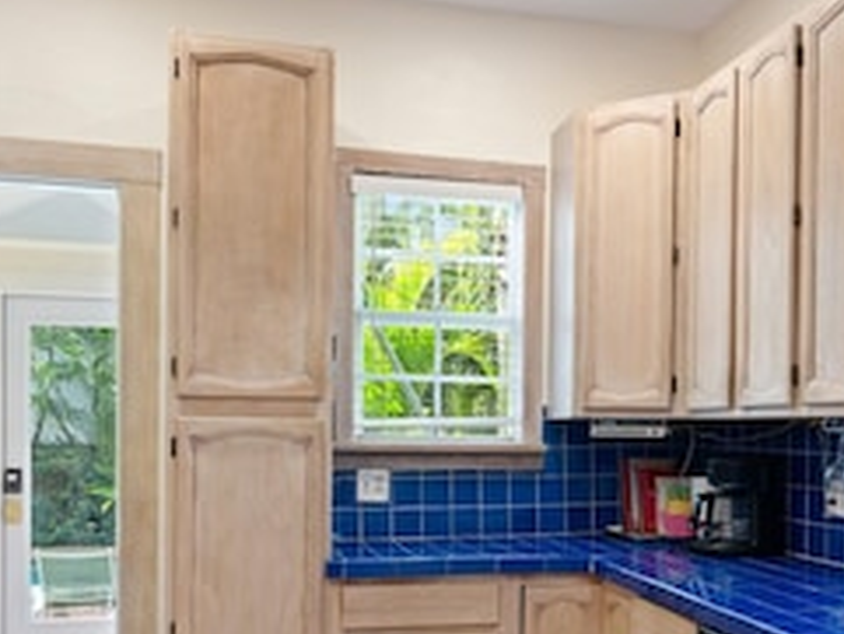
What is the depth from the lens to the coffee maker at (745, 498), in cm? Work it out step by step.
Edge pixels: (739, 453), (739, 554)
Actual size parallel to the image plane ~ 31.1 cm
Size in pixels = 554 - 453 = 101 px
Focal length ~ 1050 px
Distance = focal length * actual size / size in pixels = 1050 * 31.1 / 101 = 323.3 cm
